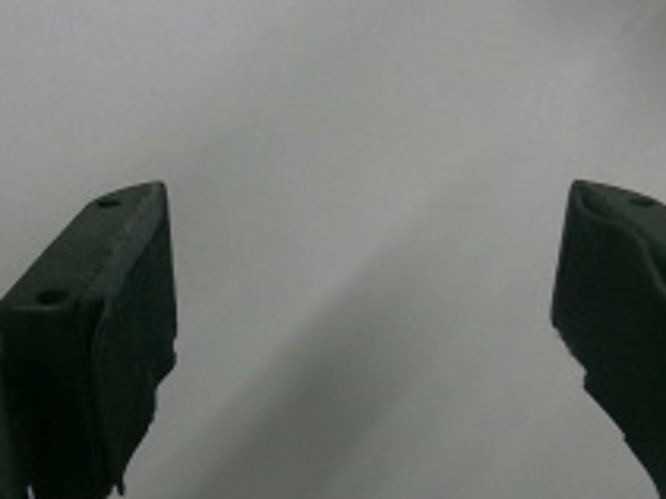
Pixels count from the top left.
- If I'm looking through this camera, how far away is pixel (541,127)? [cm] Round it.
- Around 16 cm.
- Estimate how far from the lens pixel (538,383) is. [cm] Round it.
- Around 15 cm.
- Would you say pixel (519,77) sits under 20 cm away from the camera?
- Yes.
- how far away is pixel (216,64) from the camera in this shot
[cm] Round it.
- Around 16 cm.
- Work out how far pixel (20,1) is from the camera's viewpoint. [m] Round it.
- Around 0.16 m.
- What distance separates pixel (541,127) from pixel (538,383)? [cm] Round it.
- Around 6 cm.
